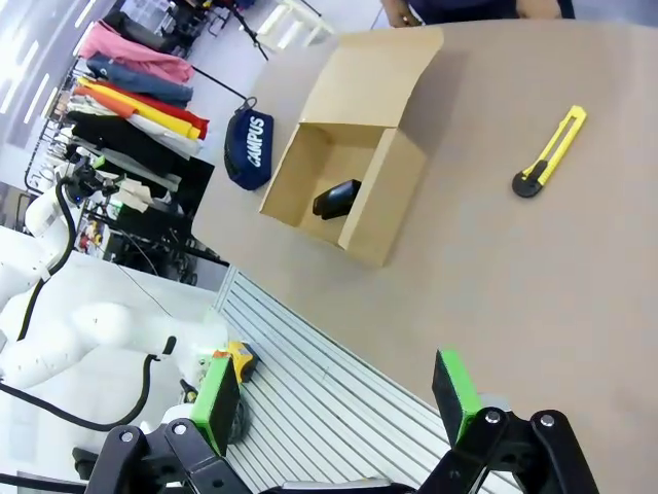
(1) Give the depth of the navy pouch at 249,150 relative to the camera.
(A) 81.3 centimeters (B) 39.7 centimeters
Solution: A
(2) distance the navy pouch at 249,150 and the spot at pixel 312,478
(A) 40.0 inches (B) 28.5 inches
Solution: B
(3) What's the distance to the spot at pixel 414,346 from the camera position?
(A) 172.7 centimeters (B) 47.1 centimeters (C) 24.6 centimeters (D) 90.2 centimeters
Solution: B
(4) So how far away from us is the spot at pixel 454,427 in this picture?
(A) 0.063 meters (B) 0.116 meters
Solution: B
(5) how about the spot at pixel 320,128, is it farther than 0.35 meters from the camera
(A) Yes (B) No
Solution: A
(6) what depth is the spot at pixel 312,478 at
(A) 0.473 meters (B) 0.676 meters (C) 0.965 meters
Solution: B
